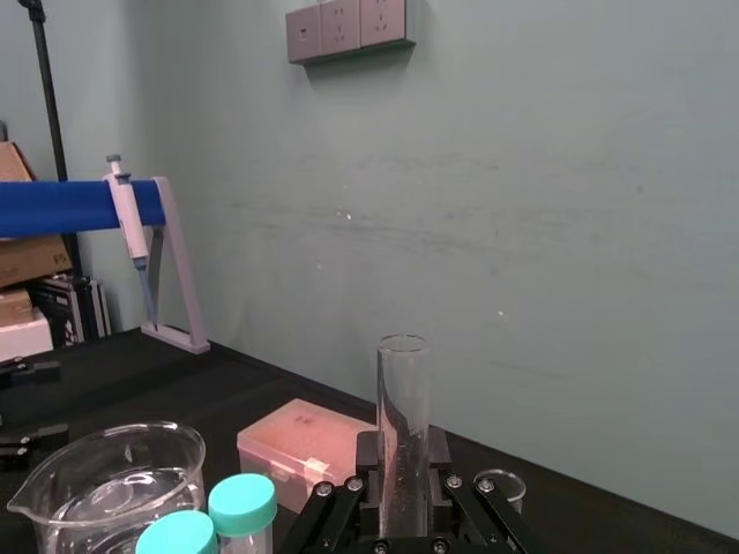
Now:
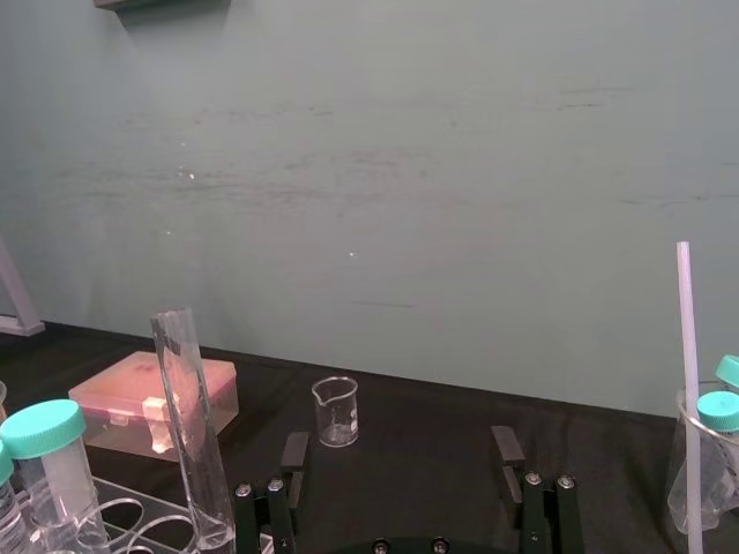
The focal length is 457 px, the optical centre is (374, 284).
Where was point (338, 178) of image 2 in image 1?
[498, 234]
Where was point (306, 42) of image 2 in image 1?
[482, 96]
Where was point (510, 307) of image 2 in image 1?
[688, 401]
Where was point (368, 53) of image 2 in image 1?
[549, 110]
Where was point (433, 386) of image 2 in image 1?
[604, 494]
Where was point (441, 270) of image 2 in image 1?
[604, 346]
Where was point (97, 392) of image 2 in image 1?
[261, 440]
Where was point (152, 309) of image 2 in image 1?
[293, 336]
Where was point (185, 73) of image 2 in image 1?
[357, 121]
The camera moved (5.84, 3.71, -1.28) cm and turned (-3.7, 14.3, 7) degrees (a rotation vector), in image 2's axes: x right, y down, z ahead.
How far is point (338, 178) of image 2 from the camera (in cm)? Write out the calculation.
Match in image 1: (498, 234)
Lens distortion: small
Corrected for the turn = (498, 234) rotated by (3.7, -14.3, -7) degrees = (373, 198)
Disparity in x = 373 − 338 = 35 px
Pixels from centre = 373 − 374 = -1 px
Depth = (focal length × move right − pixels from centre × move ahead) ÷ disparity = (457 × 5.84 − (-1) × (-1.28)) ÷ 35 = (2668.88 − 1.28) ÷ 35 = 2667.6 ÷ 35 = 76.2 cm
